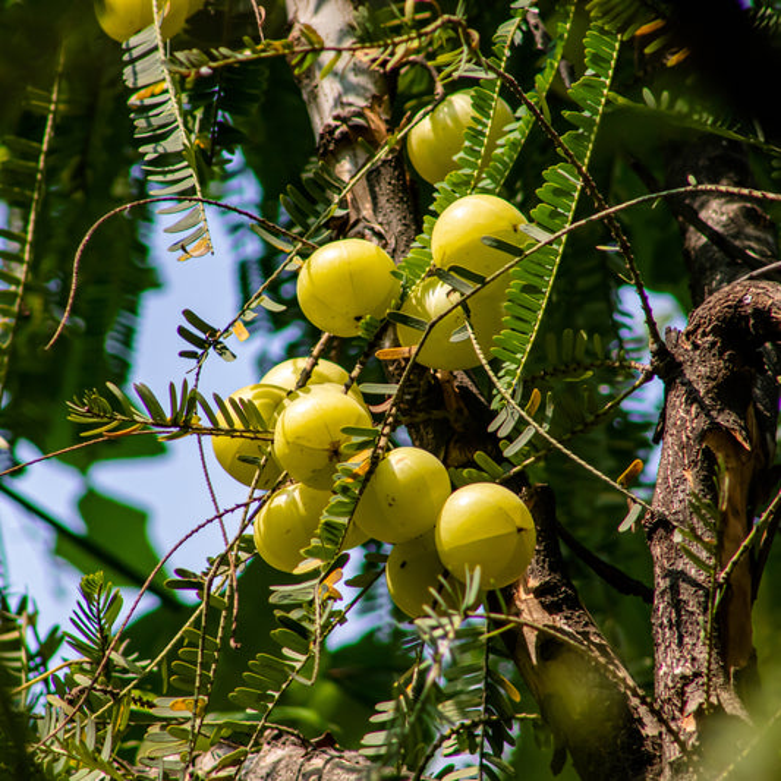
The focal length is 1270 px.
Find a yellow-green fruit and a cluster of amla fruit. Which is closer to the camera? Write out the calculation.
Yellow-green fruit: pixel (450, 135), depth ~ 43.5 cm
Cluster of amla fruit: pixel (328, 411), depth ~ 36.5 cm
Compare the depths: 36.5 < 43.5
Closer: cluster of amla fruit
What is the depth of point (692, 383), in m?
0.371
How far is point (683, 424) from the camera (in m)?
0.369
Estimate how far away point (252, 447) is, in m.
0.397
